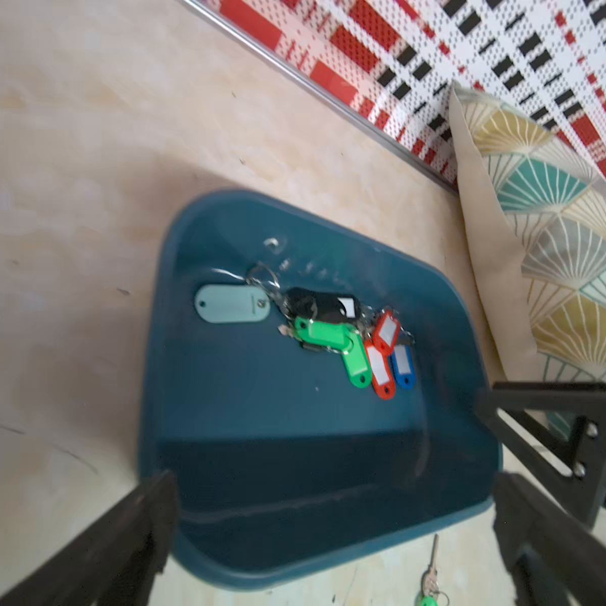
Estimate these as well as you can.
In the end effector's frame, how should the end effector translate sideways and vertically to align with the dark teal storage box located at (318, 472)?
left: 0.009 metres; down: 0.106 metres
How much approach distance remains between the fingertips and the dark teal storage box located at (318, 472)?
about 0.088 metres
